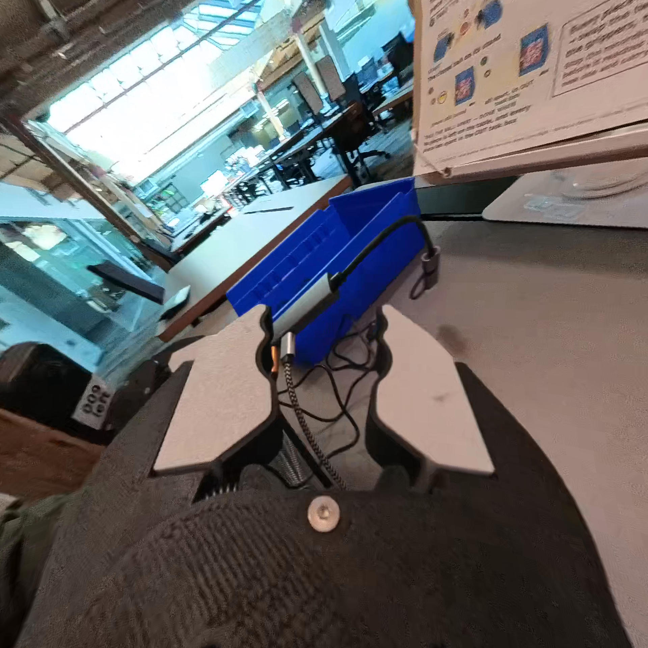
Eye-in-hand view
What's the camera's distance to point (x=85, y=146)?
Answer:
4744 mm
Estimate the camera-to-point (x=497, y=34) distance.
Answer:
250 mm
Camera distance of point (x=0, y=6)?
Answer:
2897 mm
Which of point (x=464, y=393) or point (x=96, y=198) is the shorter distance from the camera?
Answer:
point (x=464, y=393)
